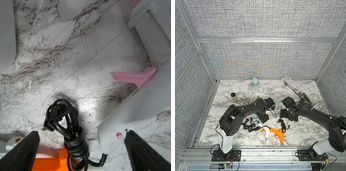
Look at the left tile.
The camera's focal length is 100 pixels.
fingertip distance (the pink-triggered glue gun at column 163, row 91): 10 cm
